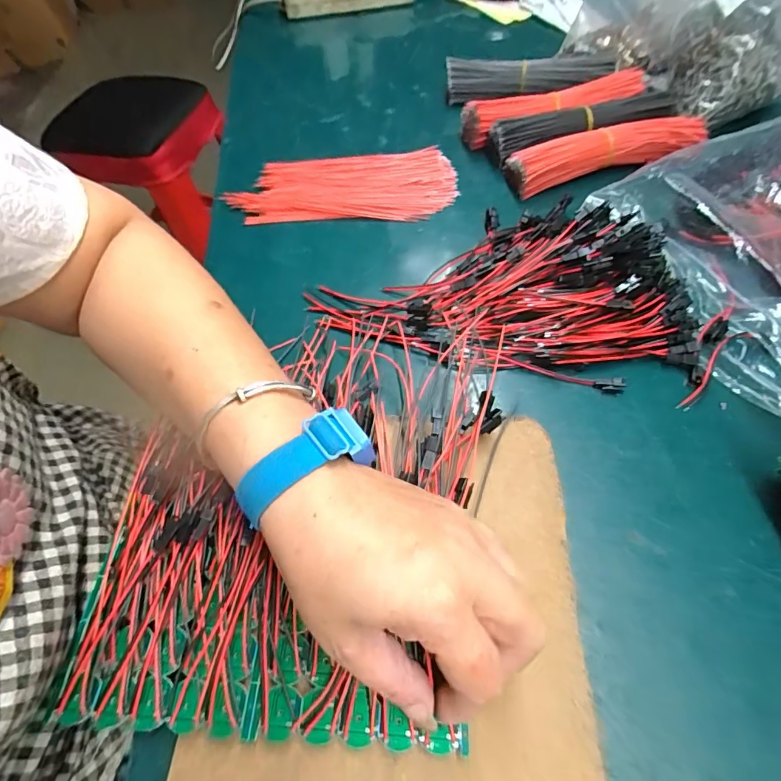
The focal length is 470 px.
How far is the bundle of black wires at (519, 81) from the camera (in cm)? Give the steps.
Edge pixels: (446, 74), (615, 69)
Actual size ≈ 18.5 cm
Size in the image = √((615 − 446)² + (74 − 69)²) = 169 px
Depth = focal length × actual size ÷ size in the image = 470 × 18.5 ÷ 169 = 51.4 cm
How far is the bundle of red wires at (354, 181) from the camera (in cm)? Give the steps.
Edge pixels: (225, 202), (457, 180)
Actual size ≈ 22.2 cm
Size in the image = √((457 − 225)² + (202 − 180)²) = 233 px
Depth = focal length × actual size ÷ size in the image = 470 × 22.2 ÷ 233 = 44.8 cm
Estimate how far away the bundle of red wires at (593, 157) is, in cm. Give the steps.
Edge pixels: (507, 179), (703, 120)
Actual size ≈ 18.9 cm
Size in the image = √((703 − 507)² + (179 − 120)²) = 205 px
Depth = focal length × actual size ÷ size in the image = 470 × 18.9 ÷ 205 = 43.3 cm
